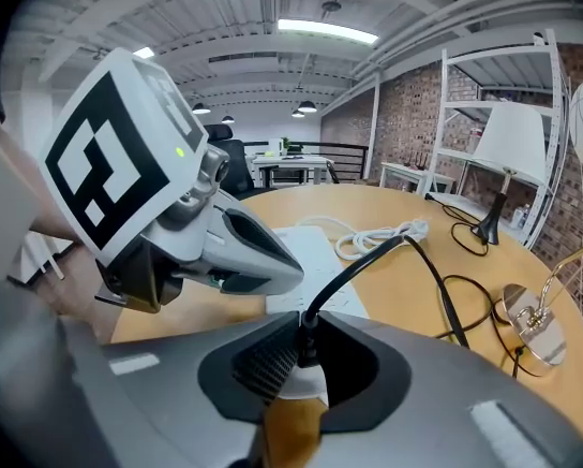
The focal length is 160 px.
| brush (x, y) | Not visible. |
